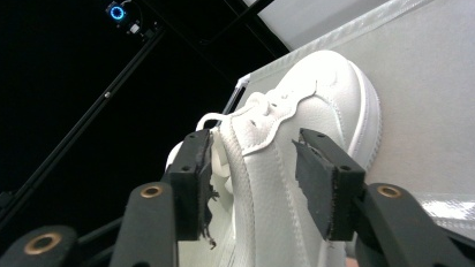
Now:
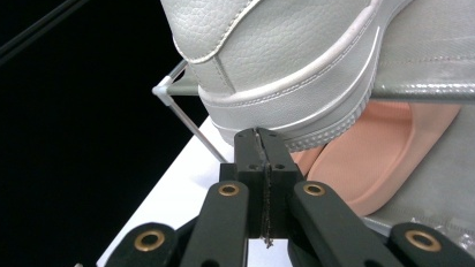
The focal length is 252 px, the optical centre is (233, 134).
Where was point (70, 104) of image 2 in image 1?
[101, 201]
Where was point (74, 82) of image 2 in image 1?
[101, 181]
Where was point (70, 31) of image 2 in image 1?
[92, 138]
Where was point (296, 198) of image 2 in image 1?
on the gripper
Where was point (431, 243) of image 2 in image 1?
on the gripper
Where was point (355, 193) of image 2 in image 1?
out of view
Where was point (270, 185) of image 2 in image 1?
on the gripper
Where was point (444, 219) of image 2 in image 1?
out of view
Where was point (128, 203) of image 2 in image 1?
out of view
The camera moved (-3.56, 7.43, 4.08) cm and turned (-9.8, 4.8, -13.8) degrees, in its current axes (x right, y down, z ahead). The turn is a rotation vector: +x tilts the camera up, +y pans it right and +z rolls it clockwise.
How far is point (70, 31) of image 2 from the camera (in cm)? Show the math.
Same point in image 1: (92, 138)
Lens distortion: small
Corrected for the turn = (92, 138) rotated by (9.8, -4.8, 13.8) degrees = (68, 55)
Disparity in y = 55 − 31 = 24 px
Pixels from centre = 55 − 134 = -79 px
Depth = (focal length × move down − pixels from centre × move ahead) ÷ disparity = (252 × 7.43 − (-79) × 4.08) ÷ 24 = (1872.36 − (-322.32)) ÷ 24 = 2194.68 ÷ 24 = 91.4 cm
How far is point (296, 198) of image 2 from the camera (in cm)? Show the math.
Same point in image 1: it moves with the camera, so can't triangulate
Estimated depth ≈ 6.9 cm
